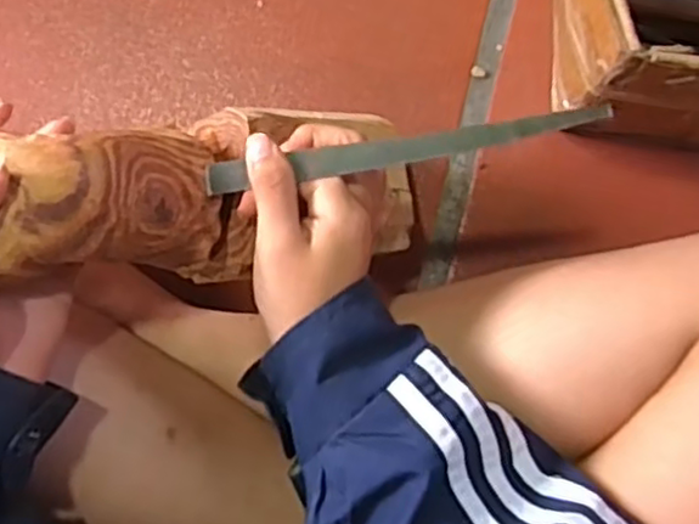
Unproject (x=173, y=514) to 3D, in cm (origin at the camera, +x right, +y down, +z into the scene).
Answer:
(-8.6, 12.0, 41.1)

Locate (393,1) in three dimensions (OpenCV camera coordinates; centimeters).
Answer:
(3.2, -18.7, 53.7)

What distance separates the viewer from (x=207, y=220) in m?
0.385

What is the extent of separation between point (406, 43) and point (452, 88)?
0.150 feet

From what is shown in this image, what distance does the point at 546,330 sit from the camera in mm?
384

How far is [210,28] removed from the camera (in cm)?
52.5

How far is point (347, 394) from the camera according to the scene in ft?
1.177

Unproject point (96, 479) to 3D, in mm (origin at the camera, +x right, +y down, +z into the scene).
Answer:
(-120, 100, 397)

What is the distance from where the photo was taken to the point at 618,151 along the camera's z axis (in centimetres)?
53.7

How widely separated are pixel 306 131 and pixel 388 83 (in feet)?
0.527

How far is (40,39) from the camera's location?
0.521m

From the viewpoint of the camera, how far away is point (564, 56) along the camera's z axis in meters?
0.472

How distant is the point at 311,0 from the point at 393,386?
0.299 m

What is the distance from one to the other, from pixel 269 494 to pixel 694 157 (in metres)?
0.361

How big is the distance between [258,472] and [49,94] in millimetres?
286

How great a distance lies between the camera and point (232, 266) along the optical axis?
0.411 meters

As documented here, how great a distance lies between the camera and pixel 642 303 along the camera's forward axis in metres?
0.373

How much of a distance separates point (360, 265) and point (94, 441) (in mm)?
153
